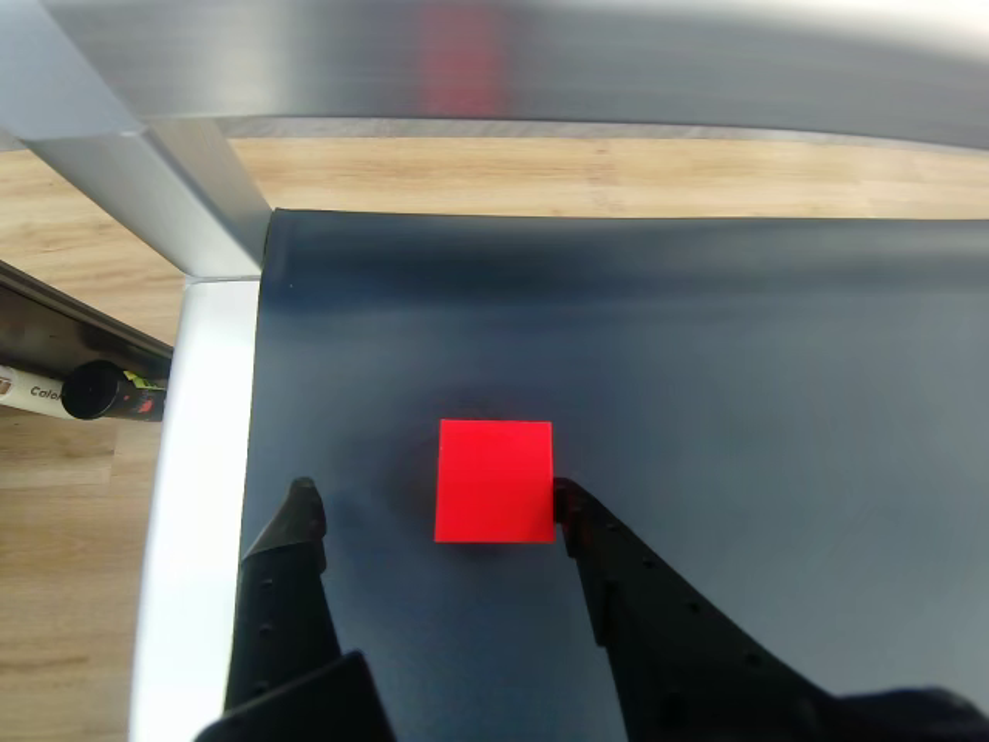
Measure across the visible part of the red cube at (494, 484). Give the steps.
Actual size ~ 3.3 cm
Endpoints: (494, 421), (494, 541)
Size in the image = 541 - 421 = 120 px
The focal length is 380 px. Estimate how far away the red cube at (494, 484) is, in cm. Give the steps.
Depth = focal length * actual size / size in the image = 380 * 3.3 / 120 = 10.4 cm
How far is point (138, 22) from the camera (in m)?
0.060
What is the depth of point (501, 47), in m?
0.070
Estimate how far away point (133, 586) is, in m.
0.751
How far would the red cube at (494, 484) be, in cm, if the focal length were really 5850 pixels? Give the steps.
Depth = focal length * actual size / size in the image = 5850 * 3.3 / 120 = 160.9 cm
